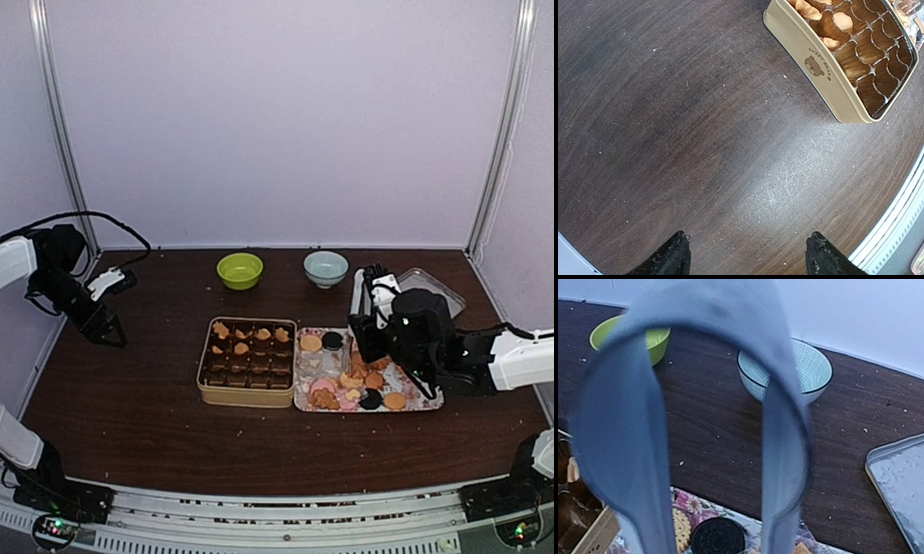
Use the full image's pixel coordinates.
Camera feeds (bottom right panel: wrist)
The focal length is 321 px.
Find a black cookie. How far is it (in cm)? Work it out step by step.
Position in the image: (719, 543)
Edge pixels: (691, 534), (744, 552)
Size in pixels = √((744 - 691)² + (552 - 534)²) = 56 px
True size ≈ 4.7 cm
Distance = focal length · true size / size in pixels = 321 · 4.7 / 56 = 26.9 cm
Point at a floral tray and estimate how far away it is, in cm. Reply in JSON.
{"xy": [691, 501], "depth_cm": 28.4}
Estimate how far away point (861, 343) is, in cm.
48.4
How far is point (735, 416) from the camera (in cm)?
37.9
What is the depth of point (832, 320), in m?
0.480
